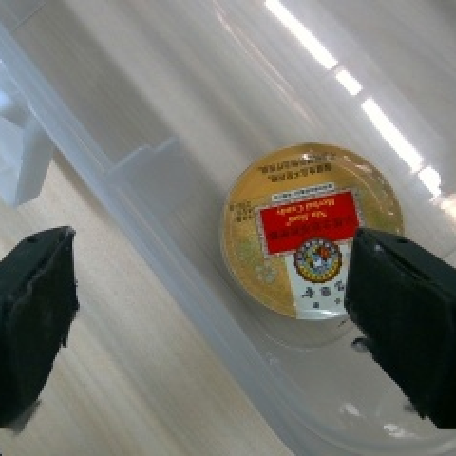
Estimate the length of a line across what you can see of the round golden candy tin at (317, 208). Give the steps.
Real size ≈ 6.8 cm
Opposite edges: (255, 299), (356, 154)
Size in the image = √((356 − 255)² + (299 − 154)²) = 177 px
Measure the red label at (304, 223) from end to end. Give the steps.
Real size ≈ 3.6 cm
Opposite edges: (263, 232), (356, 213)
Size in the image = √((356 − 263)² + (232 − 213)²) = 95 px
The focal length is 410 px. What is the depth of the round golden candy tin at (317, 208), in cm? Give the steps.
Depth = focal length × real size ÷ size in the image = 410 × 6.8 ÷ 177 = 15.8 cm
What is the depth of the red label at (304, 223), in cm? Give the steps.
Depth = focal length × real size ÷ size in the image = 410 × 3.6 ÷ 95 = 15.5 cm
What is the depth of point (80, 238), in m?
0.195
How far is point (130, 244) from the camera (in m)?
0.193
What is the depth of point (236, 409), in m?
0.184
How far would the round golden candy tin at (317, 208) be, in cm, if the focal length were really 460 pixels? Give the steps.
Depth = focal length × real size ÷ size in the image = 460 × 6.8 ÷ 177 = 17.7 cm
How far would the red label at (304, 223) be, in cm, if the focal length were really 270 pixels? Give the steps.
Depth = focal length × real size ÷ size in the image = 270 × 3.6 ÷ 95 = 10.2 cm
